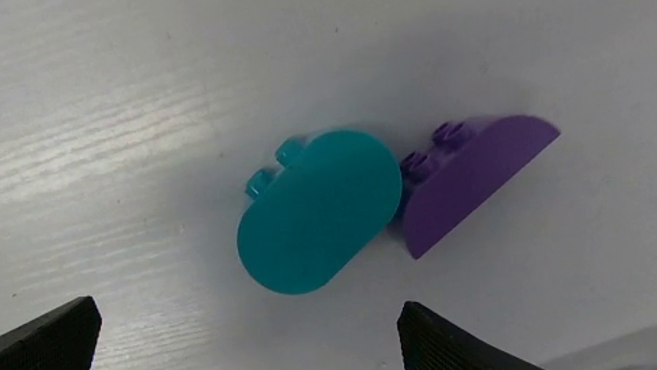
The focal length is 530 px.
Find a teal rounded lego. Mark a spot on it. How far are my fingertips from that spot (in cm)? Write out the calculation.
Where the fingertips would meet: pixel (246, 309), depth ≈ 14.9 cm
Teal rounded lego: pixel (316, 211), depth ≈ 17.3 cm
Forward = object depth − fingertip depth = 17.3 − 14.9 = 2.4 cm
Right of the fingertips ≈ 2.2 cm
Down from the fingertips ≈ -2.9 cm
Distance = √(forward² + right² + down²) = √(2.4² + 2.2² + (-2.9)²) = 4.4 cm
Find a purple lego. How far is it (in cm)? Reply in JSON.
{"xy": [479, 153], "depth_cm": 17.1}
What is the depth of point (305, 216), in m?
0.174
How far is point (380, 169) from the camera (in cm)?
17.0
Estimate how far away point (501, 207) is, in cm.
20.8
